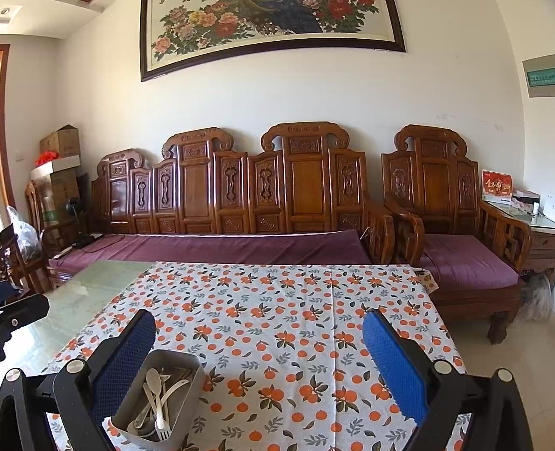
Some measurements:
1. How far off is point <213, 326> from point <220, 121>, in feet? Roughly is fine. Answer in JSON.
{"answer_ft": 4}
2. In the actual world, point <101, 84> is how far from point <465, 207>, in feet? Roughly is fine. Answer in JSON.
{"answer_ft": 10}
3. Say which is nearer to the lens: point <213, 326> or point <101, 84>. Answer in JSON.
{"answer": "point <213, 326>"}
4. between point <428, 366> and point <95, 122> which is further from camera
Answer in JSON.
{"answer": "point <95, 122>"}
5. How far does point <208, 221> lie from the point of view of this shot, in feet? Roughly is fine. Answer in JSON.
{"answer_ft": 5}
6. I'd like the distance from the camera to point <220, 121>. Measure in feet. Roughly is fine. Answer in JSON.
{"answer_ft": 5}
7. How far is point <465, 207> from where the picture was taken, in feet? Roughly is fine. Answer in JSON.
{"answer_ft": 4}
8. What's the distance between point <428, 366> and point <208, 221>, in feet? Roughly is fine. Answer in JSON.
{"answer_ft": 5}
